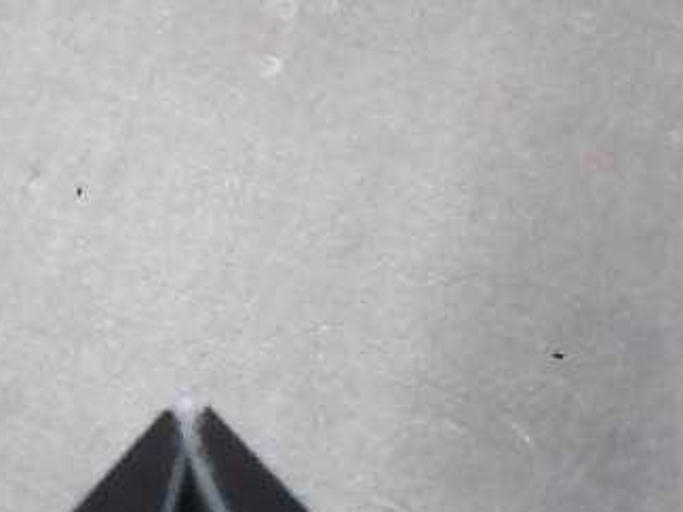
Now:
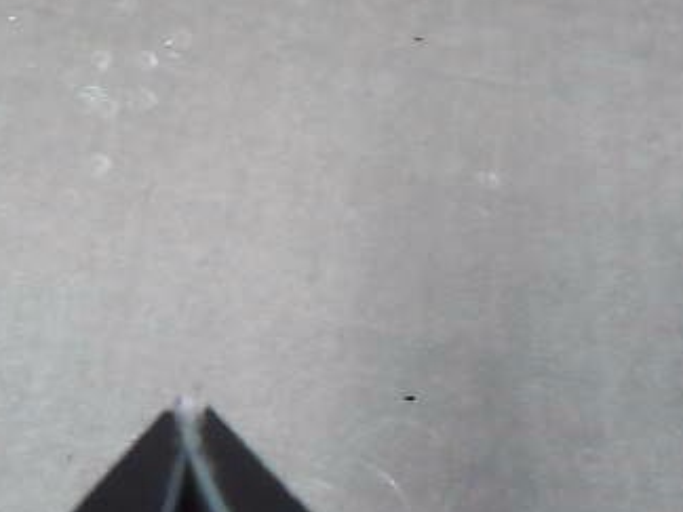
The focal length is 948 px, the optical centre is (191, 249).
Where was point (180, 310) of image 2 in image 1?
[332, 227]
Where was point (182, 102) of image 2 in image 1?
[365, 12]
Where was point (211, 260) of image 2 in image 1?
[372, 181]
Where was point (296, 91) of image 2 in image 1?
[488, 17]
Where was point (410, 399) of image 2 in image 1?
[558, 357]
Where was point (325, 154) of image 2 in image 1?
[509, 88]
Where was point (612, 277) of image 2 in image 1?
out of view
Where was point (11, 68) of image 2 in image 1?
out of view
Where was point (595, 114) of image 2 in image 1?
out of view
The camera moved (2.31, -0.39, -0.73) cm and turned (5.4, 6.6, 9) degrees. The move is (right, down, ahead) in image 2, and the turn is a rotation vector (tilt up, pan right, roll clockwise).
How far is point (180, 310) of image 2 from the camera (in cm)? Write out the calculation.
Match in image 1: (332, 227)
Lens distortion: small
With the camera's turn undone = (332, 227) rotated by (-5.4, -6.6, -9) degrees = (224, 303)
Shift in x = 224 − 180 = 44 px
Pixels from centre = 224 − 191 = 33 px
Depth = (focal length × move right − pixels from centre × move ahead) / shift = (948 × 2.31 − 33 × (-0.73)) / 44 = (2189.88 − (-24.09)) / 44 = 2213.97 / 44 = 50.3 cm
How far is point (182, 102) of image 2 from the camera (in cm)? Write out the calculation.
Match in image 1: (365, 12)
Lens distortion: small
With the camera's turn undone = (365, 12) rotated by (-5.4, -6.6, -9) degrees = (221, 92)
Shift in x = 221 − 182 = 39 px
Pixels from centre = 221 − 191 = 30 px
Depth = (focal length × move right − pixels from centre × move ahead) / shift = (948 × 2.31 − 30 × (-0.73)) / 39 = (2189.88 − (-21.9)) / 39 = 2211.78 / 39 = 56.7 cm
